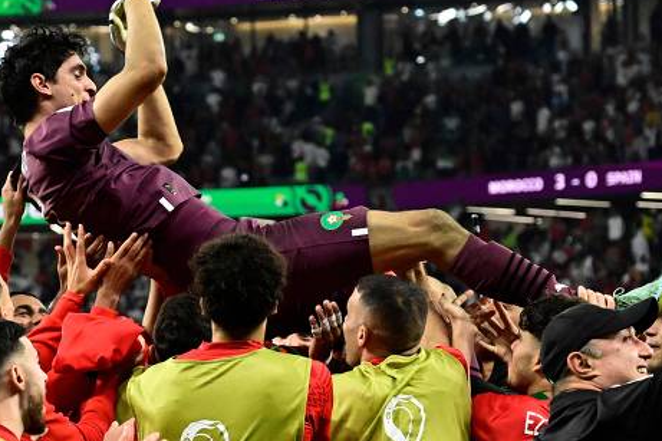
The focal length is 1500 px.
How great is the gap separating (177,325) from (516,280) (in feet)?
4.06

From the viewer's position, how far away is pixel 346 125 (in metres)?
29.9

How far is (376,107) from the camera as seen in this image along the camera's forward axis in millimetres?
29846

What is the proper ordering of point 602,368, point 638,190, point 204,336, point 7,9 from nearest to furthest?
point 602,368, point 204,336, point 638,190, point 7,9

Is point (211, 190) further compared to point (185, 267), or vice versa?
point (211, 190)

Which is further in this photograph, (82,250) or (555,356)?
(82,250)

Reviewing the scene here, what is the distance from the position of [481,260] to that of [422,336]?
671mm

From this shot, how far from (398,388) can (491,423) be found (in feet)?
1.38

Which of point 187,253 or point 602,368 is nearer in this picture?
point 602,368

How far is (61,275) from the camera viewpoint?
5947 mm

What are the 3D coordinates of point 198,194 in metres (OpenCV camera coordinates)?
(-0.52, -0.10, 5.89)

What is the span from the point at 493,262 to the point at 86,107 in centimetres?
156

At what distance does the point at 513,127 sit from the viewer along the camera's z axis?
28.6 metres

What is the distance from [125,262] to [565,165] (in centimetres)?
2247

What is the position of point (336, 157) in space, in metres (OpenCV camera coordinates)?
(0.11, -1.20, 28.54)

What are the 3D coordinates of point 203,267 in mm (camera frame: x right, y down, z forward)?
(-404, 150, 4766)

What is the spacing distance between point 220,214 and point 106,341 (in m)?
0.85

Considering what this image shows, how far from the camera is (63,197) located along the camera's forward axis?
18.4ft

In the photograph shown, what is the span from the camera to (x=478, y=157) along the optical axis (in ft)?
91.6

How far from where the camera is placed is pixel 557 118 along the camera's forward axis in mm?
28412

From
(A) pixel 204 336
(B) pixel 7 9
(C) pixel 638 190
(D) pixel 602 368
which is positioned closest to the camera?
(D) pixel 602 368

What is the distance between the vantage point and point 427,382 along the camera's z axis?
5.46 m

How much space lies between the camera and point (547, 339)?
4.67 m
